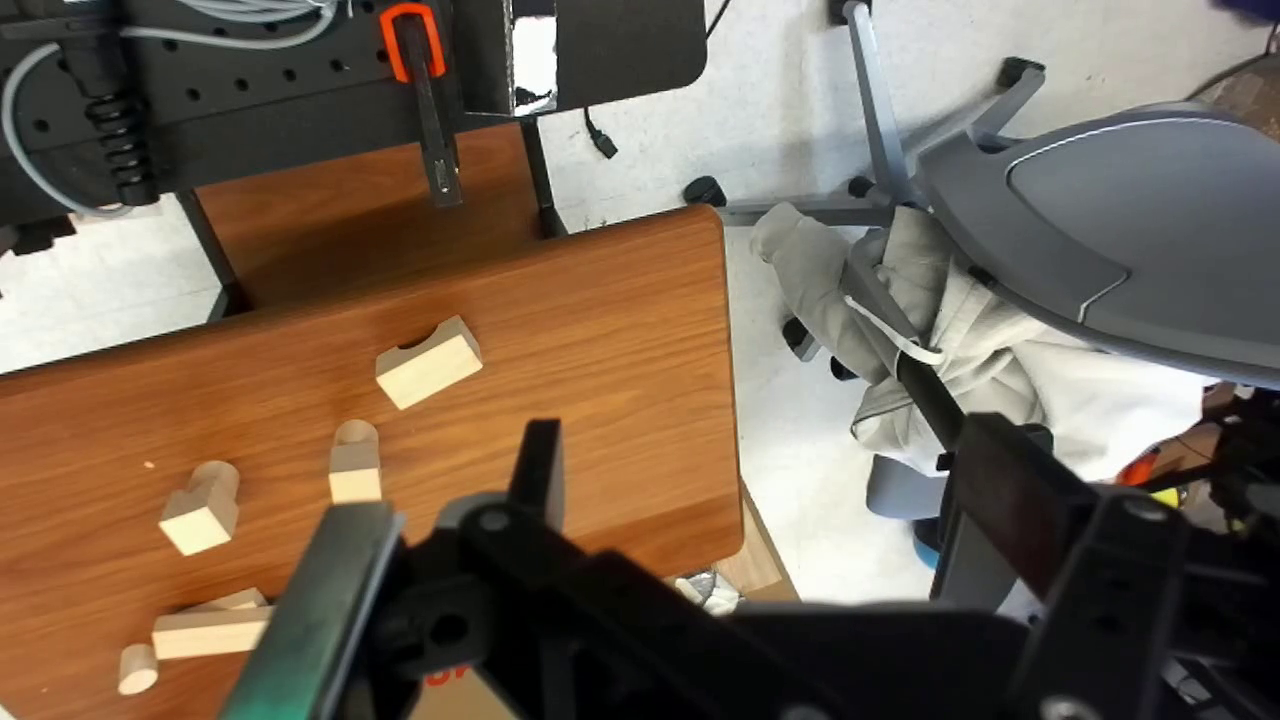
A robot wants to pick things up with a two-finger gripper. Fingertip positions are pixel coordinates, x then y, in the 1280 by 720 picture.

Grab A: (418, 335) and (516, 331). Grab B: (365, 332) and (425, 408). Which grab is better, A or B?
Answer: B

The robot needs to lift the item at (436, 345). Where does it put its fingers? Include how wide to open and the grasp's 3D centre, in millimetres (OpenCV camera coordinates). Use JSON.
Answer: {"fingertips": [[437, 293], [483, 379]], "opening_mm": 71, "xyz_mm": [-118, -16, 480]}

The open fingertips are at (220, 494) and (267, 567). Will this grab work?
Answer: No

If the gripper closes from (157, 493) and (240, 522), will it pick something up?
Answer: Yes

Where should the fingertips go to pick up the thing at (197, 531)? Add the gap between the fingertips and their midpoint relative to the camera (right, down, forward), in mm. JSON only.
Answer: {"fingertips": [[153, 482], [259, 509]], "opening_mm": 62, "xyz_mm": [-276, 85, 466]}

